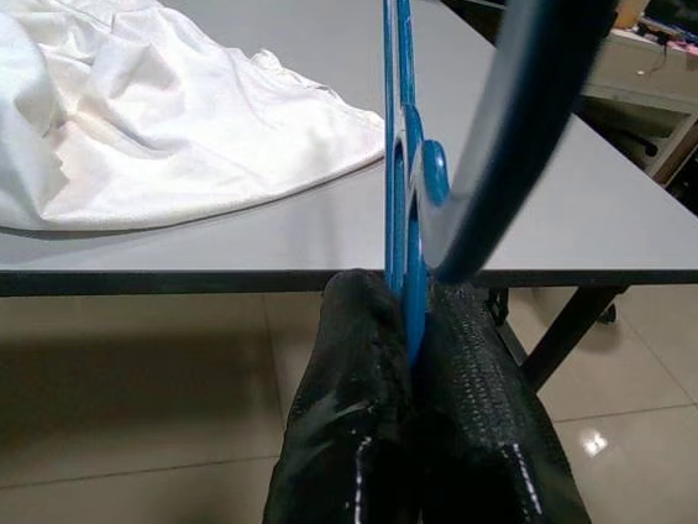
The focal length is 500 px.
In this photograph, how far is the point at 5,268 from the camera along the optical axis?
0.748 ft

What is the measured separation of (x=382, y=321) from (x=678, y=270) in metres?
0.395

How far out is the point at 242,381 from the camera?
3.077 ft

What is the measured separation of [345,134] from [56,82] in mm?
176

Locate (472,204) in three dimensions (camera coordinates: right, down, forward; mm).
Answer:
(14, -7, 57)

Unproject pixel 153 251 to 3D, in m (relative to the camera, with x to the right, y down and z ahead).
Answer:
(-0.099, -0.005, 0.257)

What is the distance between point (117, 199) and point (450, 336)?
9.20 inches

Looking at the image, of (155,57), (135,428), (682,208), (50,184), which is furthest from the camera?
(135,428)

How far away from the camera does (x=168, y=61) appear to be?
319 millimetres

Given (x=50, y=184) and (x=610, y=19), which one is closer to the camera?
(x=610, y=19)

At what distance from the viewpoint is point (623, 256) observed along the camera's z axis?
1.206ft

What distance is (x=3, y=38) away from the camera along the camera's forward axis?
250mm

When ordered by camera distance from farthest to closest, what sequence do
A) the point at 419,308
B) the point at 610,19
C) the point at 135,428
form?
the point at 135,428, the point at 419,308, the point at 610,19

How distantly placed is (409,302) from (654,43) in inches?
48.08

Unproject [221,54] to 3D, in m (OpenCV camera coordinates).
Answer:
(-0.089, -0.144, 0.352)

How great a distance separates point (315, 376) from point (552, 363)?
1.693ft

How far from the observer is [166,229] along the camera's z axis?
26.9cm

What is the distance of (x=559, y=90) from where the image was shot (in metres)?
0.049

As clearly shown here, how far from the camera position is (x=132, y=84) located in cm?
30.1

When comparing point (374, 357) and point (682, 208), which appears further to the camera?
point (682, 208)

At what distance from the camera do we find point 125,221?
253 millimetres

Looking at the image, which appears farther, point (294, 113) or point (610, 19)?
point (294, 113)

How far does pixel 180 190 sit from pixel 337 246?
91 millimetres
